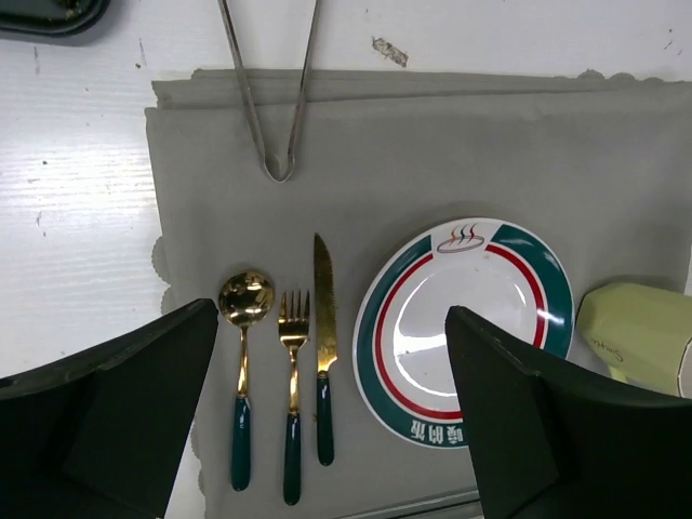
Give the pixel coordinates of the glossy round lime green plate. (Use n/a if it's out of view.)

n/a

How far is the gold spoon at pixel column 244, row 296 from the surface at column 250, row 43? No need to be exact. Answer in a sentence. (Use n/a if it's out of view.)

I get 7 inches.

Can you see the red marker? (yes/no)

no

